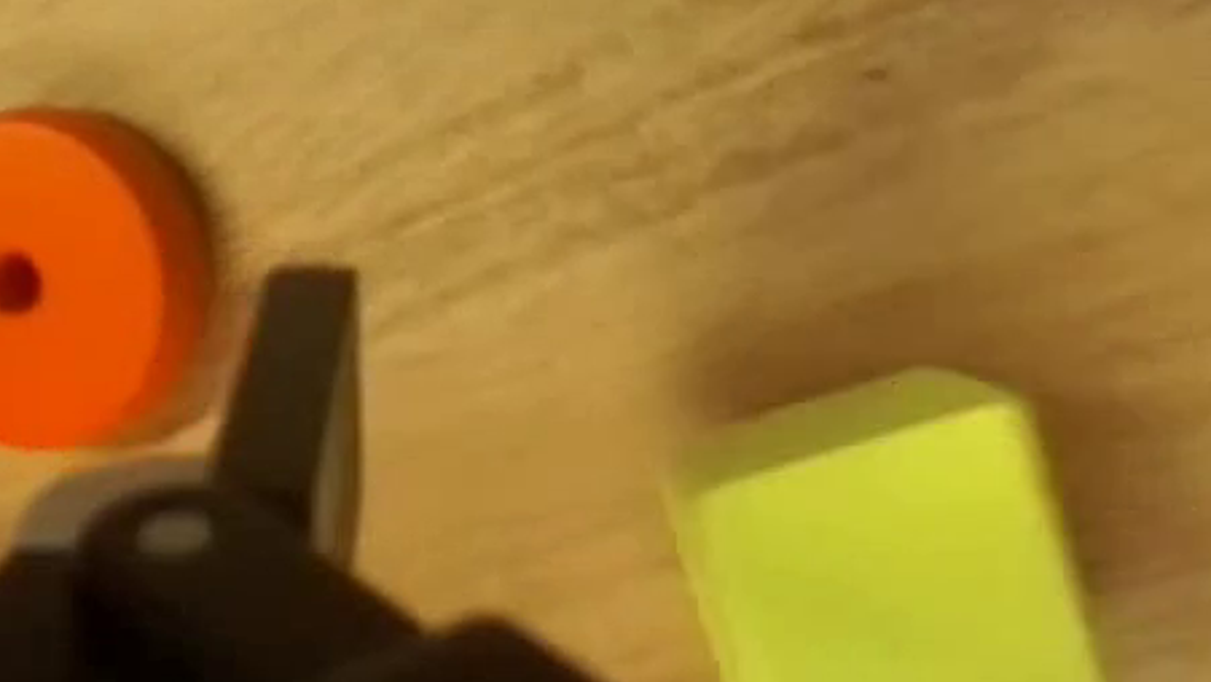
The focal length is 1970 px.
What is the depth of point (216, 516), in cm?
11.6
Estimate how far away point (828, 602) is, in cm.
16.2
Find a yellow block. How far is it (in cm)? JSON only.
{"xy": [906, 616], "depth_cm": 16.1}
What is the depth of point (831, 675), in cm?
16.3
